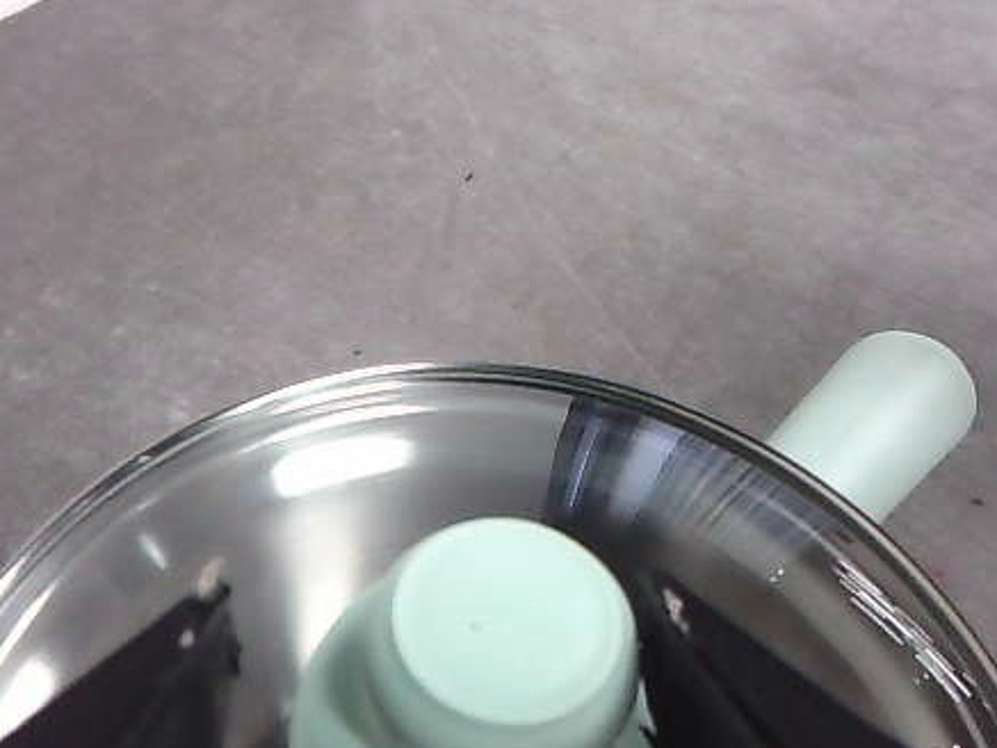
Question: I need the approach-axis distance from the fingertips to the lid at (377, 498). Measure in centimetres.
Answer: 6.3

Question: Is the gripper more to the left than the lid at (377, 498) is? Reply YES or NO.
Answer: NO

